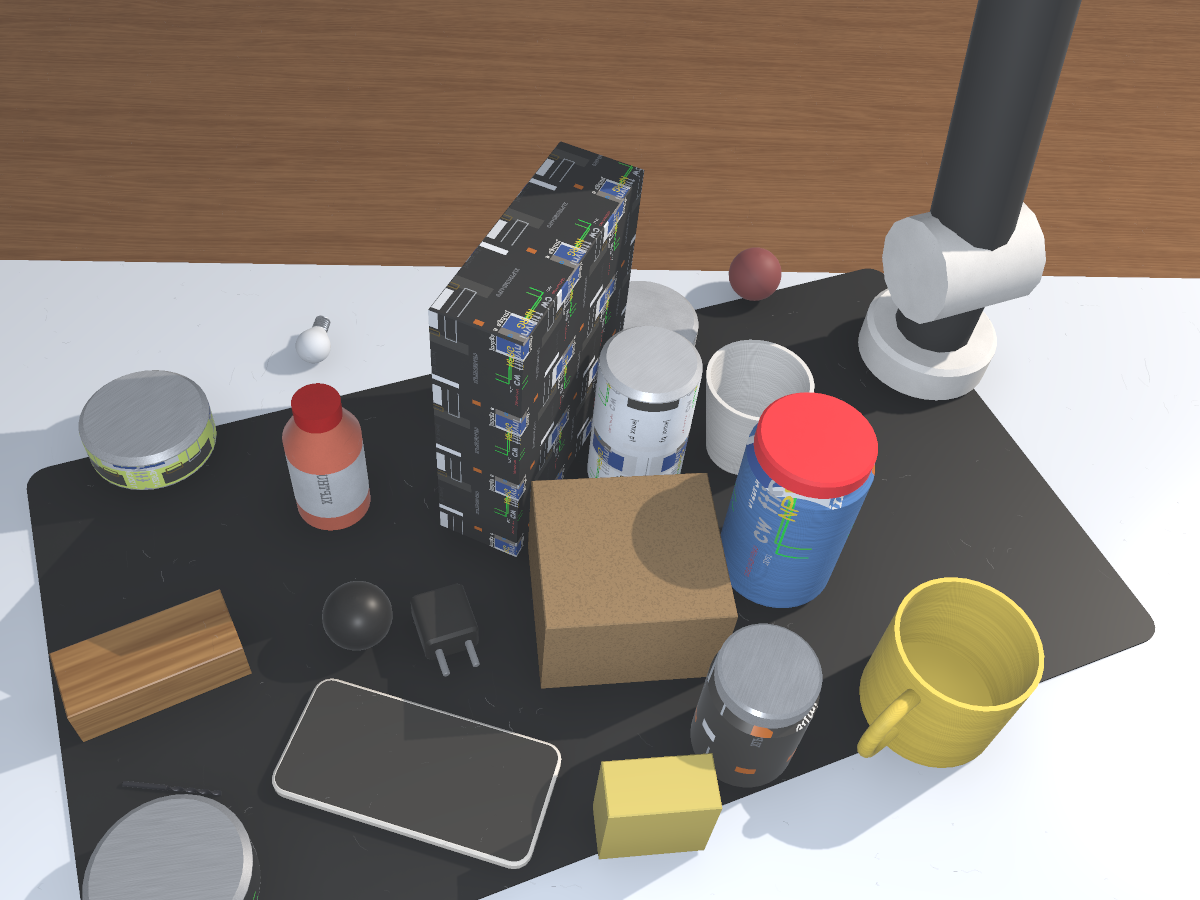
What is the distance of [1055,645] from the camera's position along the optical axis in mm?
755

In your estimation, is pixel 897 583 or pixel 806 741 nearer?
pixel 806 741

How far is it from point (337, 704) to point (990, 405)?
54.0 centimetres

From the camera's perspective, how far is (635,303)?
873 mm

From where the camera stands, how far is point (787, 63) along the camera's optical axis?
2.483 metres

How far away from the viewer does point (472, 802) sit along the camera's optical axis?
2.136 feet

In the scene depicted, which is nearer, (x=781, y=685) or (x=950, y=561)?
(x=781, y=685)

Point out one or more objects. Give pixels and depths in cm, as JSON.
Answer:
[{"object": "mug", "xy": [959, 663], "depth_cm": 73.6}, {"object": "jar", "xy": [756, 704], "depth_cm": 60.6}]

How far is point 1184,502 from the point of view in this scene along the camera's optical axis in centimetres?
84.2

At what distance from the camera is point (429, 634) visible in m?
0.696

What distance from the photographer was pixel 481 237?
2.062 meters

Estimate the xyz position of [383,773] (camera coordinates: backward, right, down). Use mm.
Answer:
(-658, -125, 187)

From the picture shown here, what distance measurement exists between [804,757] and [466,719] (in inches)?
8.14

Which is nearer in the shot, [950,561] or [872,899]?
[872,899]

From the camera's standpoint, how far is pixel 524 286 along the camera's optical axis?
629 mm

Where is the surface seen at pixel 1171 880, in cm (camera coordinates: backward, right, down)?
(-66.5, 33.5, 25.2)

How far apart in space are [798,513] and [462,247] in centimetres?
147.8

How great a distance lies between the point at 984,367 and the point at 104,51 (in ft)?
6.861
